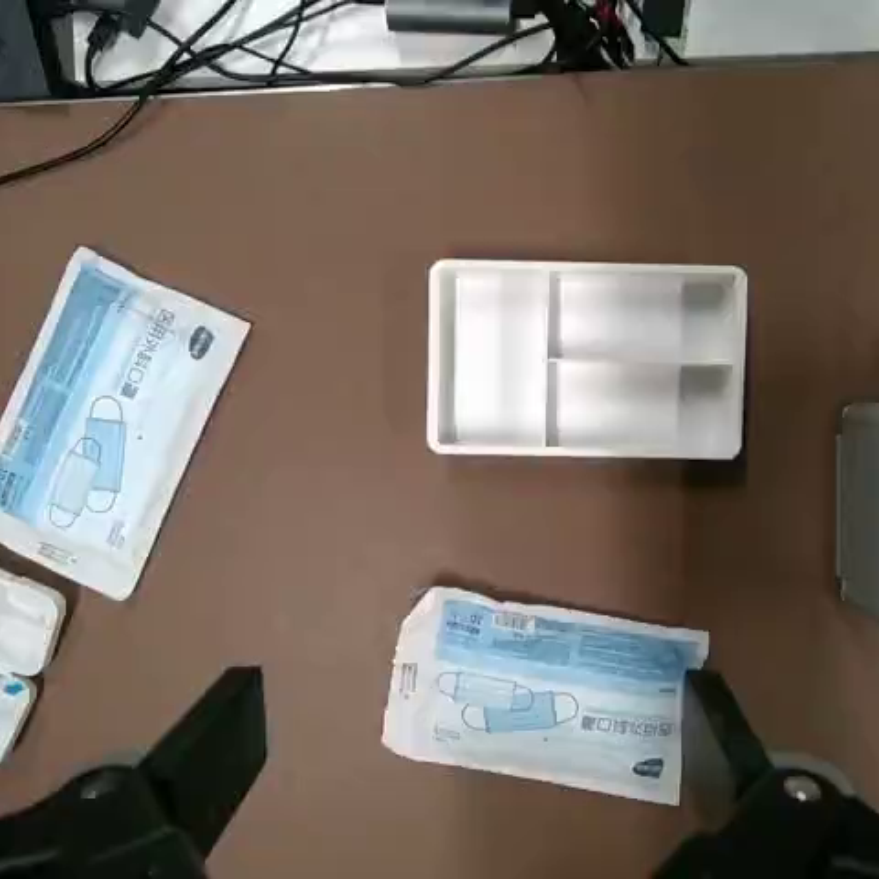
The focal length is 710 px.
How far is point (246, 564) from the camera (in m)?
0.573
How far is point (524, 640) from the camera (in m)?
0.561
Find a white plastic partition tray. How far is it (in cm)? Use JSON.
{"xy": [555, 358], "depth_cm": 56.0}
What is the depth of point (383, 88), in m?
0.553
